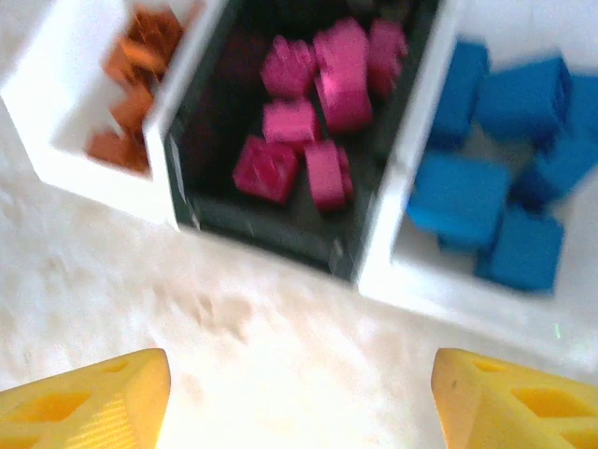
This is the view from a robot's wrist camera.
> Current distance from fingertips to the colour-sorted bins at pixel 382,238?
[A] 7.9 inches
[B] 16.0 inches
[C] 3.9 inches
[C]
